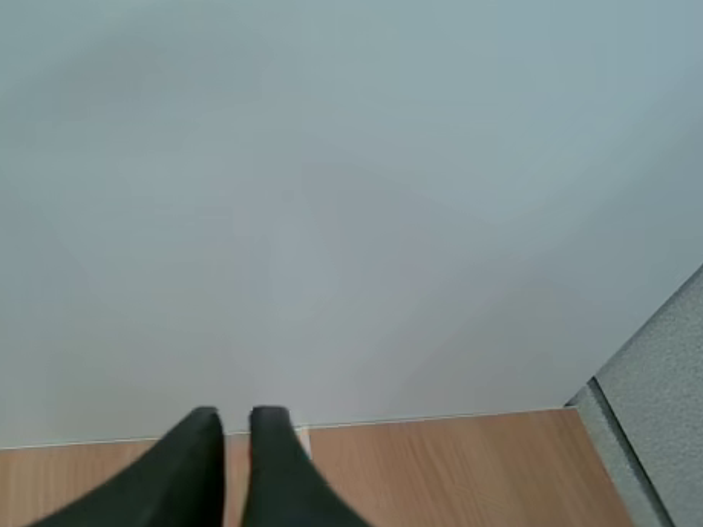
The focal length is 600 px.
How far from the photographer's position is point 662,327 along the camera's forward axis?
478mm

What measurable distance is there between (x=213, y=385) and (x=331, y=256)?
0.152 m

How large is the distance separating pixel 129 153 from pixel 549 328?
0.338 m

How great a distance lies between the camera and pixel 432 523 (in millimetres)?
476

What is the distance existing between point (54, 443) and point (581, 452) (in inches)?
17.91

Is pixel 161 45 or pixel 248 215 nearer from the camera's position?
pixel 161 45

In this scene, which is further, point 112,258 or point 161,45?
point 112,258

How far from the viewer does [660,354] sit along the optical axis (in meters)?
0.483

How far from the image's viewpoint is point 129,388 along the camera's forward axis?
408mm

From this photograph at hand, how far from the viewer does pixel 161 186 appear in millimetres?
279

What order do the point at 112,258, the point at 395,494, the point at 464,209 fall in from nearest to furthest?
1. the point at 112,258
2. the point at 464,209
3. the point at 395,494

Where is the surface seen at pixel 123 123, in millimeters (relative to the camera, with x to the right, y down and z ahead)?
(-98, -60, 248)

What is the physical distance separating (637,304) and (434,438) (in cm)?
20.0

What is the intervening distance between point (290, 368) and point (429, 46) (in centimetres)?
25.7

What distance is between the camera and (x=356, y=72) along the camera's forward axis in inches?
10.06

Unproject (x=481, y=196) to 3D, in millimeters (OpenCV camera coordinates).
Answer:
(71, -37, 335)

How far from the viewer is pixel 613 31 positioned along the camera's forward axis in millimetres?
269

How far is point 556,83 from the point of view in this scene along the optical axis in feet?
0.933

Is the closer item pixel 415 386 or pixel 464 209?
pixel 464 209

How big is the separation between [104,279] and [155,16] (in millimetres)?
158

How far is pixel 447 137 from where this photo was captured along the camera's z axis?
0.968 feet

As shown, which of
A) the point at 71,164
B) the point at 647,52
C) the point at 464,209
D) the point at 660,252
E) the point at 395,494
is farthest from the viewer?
the point at 395,494

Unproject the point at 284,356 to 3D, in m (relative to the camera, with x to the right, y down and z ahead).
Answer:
(-0.048, 0.066, 0.417)
